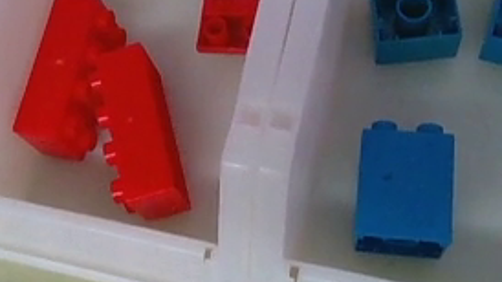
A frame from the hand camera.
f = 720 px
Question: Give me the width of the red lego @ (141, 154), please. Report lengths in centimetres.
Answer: My estimate is 2.4 cm.

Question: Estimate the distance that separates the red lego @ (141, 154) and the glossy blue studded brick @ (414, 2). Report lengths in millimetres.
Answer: Around 122 mm.

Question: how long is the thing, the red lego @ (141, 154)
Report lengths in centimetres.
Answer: Maybe 6.9 cm.

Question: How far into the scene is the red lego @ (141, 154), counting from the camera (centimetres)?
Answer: Around 26.9 cm.

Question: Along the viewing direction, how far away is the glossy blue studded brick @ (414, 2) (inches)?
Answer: It's 11.0 in away.

